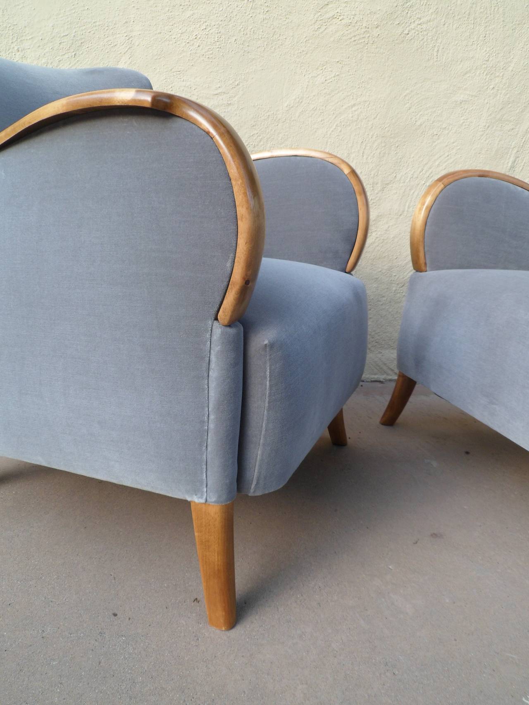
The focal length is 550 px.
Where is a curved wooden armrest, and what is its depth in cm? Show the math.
Location: (353, 182)
Edges: (300, 148), (366, 237)
Apparent span = √((366 − 300)² + (237 − 148)²) = 111 px
Physical span ≈ 24.2 cm
Distance from the camera = focal length × physical span / apparent span = 550 × 24.2 / 111 = 119.9 cm
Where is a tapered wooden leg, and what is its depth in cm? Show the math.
Location: (216, 561)
Edges: (211, 505), (223, 629)
Apparent span = √((223 − 211)² + (629 − 505)²) = 125 px
Physical span ≈ 16.4 cm
Distance from the camera = focal length × physical span / apparent span = 550 × 16.4 / 125 = 72.2 cm
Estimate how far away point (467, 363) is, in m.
1.034
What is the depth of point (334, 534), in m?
0.963
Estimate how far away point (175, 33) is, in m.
1.608
